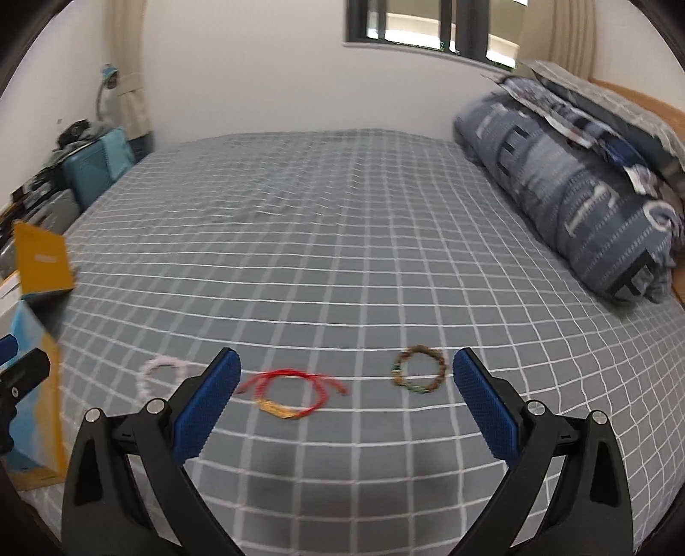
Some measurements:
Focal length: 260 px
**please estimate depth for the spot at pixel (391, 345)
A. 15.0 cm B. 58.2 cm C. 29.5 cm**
C. 29.5 cm

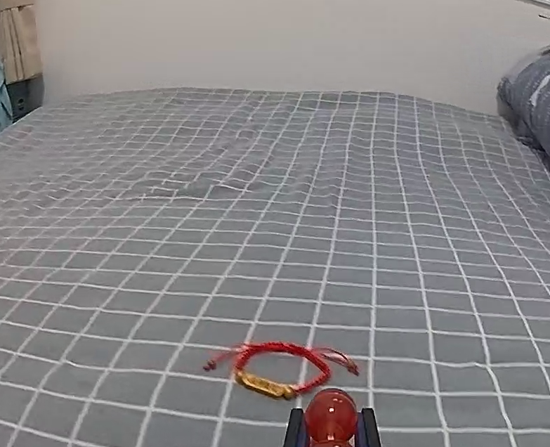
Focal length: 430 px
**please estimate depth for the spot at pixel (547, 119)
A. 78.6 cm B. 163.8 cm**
A. 78.6 cm

